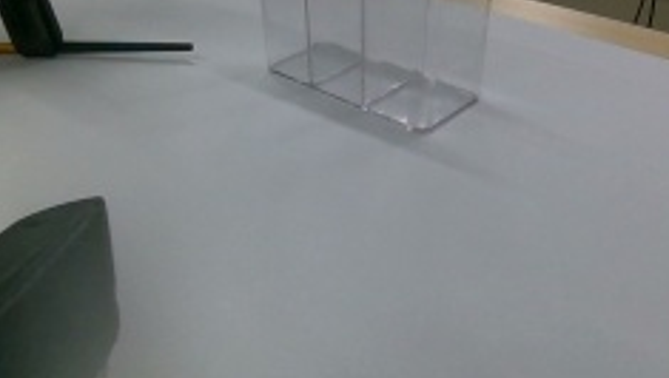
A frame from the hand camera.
Give the 3D distance separating pixel (x=180, y=288) and pixel (x=303, y=191). In cm, please. Round it. -> roughly 8 centimetres
Checking: how far is pixel (x=385, y=58) from pixel (x=334, y=143)? In cm, please. Round it. -> roughly 5 centimetres
How far are pixel (x=436, y=58) and pixel (x=64, y=163) from each other? In cm, please. Round it. -> roughly 20 centimetres
camera to pixel (x=64, y=163) distance pls
In cm, please. Round it. -> roughly 32 centimetres
What depth would a depth sensor at the camera report for pixel (x=334, y=143)? In cm, please. Round it. -> roughly 32 centimetres
At what distance from the camera does pixel (x=303, y=191) appear? In cm, please. Round it. -> roughly 29 centimetres
Tell me by how much pixel (x=436, y=58) is farther from the camera than pixel (x=180, y=288). In cm, please. Round it. -> roughly 7 centimetres
Compute the depth of pixel (x=92, y=180) in camera coordinates. In cm, please. Round it. -> roughly 30 centimetres
